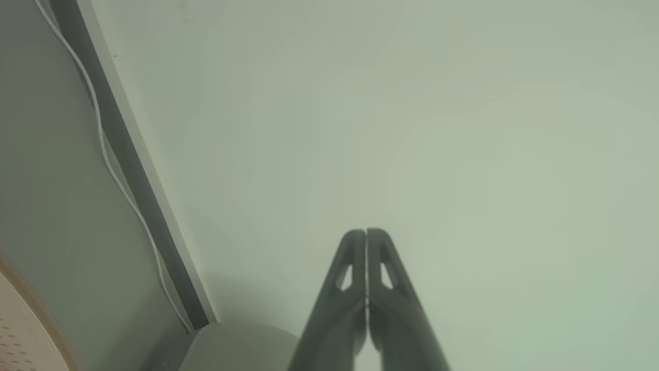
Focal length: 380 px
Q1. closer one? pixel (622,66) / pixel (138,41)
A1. Pixel (622,66)

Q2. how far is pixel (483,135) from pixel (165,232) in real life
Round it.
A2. 68 centimeters

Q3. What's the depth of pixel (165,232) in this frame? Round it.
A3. 84 centimeters

